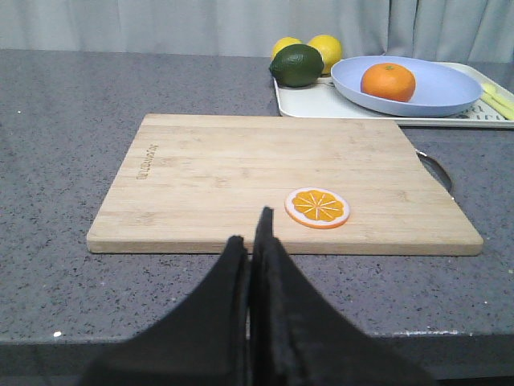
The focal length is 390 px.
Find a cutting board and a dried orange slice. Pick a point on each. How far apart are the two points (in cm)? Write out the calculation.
Cutting board: pixel (197, 178), depth: about 39.1 cm
Dried orange slice: pixel (318, 208), depth: about 35.3 cm
Difference in the image plane: about 11.8 cm
Depth difference = 39.1 - 35.3 = 3.8 cm
Total distance = sqrt(difference in the image plane^2 + depth difference^2) = sqrt(11.8^2 + 3.8^2) = 12.4 cm
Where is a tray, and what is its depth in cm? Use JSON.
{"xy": [318, 100], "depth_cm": 61.5}
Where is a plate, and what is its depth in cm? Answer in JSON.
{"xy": [445, 92], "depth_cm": 64.0}
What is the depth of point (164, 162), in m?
0.416
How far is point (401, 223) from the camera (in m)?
0.346
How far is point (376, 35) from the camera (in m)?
0.788
